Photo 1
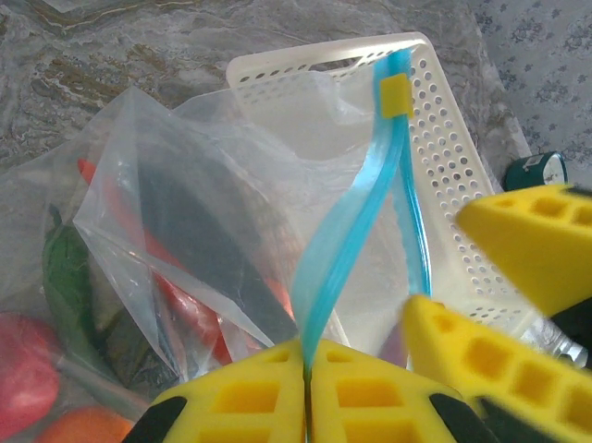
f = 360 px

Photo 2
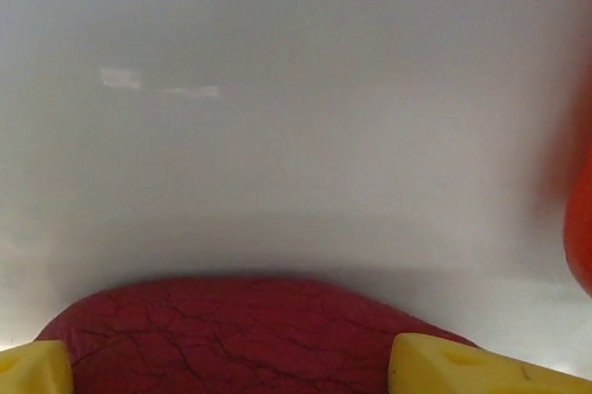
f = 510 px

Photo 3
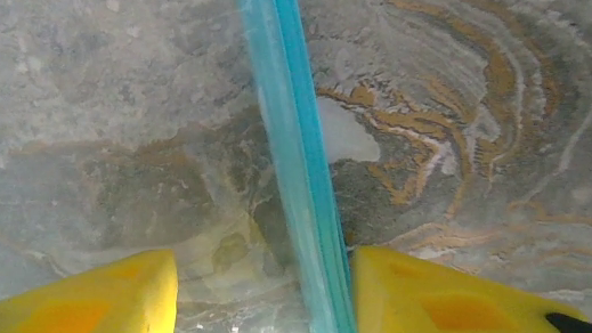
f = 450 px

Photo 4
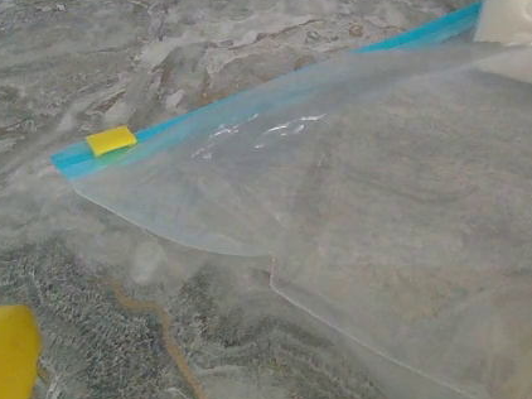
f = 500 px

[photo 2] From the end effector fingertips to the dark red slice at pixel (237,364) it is 3mm.
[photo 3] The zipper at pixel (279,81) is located 40mm from the end effector's fingertips.
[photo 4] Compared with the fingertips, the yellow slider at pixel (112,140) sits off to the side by 69mm to the left.
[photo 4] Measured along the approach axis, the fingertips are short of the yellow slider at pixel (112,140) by 113mm.
